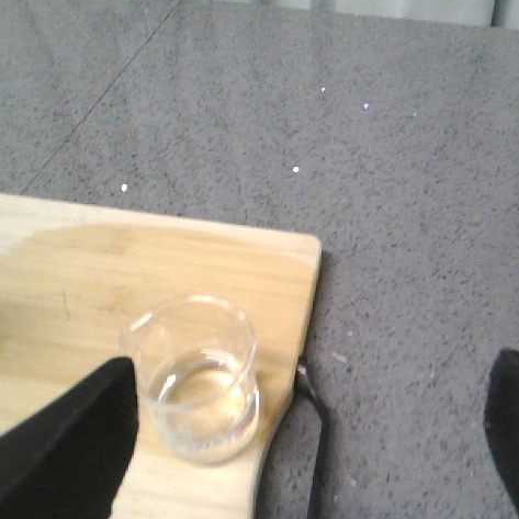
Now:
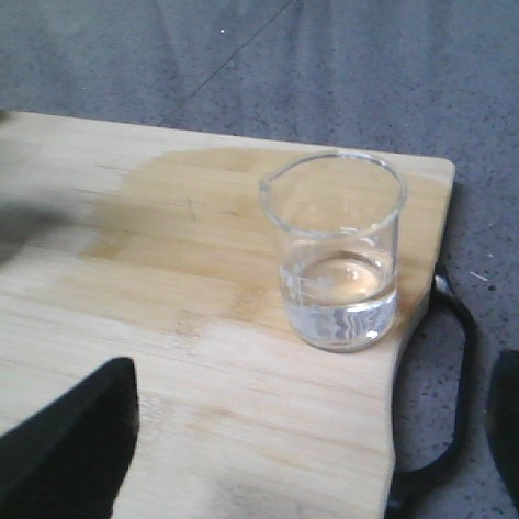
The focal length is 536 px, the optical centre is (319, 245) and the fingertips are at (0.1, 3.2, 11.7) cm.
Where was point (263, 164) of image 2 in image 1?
[139, 244]
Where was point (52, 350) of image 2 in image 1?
out of view
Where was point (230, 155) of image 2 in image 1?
[105, 233]
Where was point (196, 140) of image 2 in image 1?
[70, 215]
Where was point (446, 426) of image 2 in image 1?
[301, 517]
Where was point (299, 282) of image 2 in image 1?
[165, 413]
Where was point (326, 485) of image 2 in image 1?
out of view
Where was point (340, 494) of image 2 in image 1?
out of view
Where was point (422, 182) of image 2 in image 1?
[291, 265]
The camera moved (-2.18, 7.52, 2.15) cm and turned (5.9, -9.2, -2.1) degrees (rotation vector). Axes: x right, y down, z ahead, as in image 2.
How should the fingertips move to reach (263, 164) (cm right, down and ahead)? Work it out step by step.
Same point in image 1: (139, 244)
Lens distortion: small
Corrected for the turn = (139, 244) rotated by (-5.9, 9.2, 2.1) degrees = (229, 294)
Parallax in y = 294 − 164 = 130 px
Pixels from centre = 294 − 245 = 49 px
Depth = (focal length × move down − pixels from centre × move ahead) ÷ parallax = (536 × 7.52 − 49 × 2.15) ÷ 130 = (4030.72 − 105.35) ÷ 130 = 3925.37 ÷ 130 = 30.2 cm
Right of the camera = (x − centre x) × depth ÷ focal length = (263 − 319) × 30.2 ÷ 536 = -3.2 cm
Down from the camera = (y − centre y) × depth ÷ focal length = (164 − 245) × 30.2 ÷ 536 = -4.6 cm
Offset = (right, down, depth) − fingertips = (-3.2, -4.6, 30.2) − (0.1, 3.2, 11.7) = (-3.3, -7.8, 18.5) cm
Would the fingertips close on that exact spot? no
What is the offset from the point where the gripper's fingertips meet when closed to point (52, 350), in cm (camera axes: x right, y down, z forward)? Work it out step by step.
Same point in image 1: out of view, so can't triangulate
Depth by eye ≈ 20.9 cm
Right of the camera = (x − centre x) × depth ÷ focal length = (52 − 319) × 20.9 ÷ 536 = -10.4 cm
Down from the camera = (y − centre y) × depth ÷ focal length = (350 − 245) × 20.9 ÷ 536 = 4.1 cm
Offset = (right, down, depth) − fingertips = (-10.4, 4.1, 20.9) − (0.1, 3.2, 11.7) = (-10.5, 0.9, 9.2) cm
Would the fingertips close on that exact spot? no
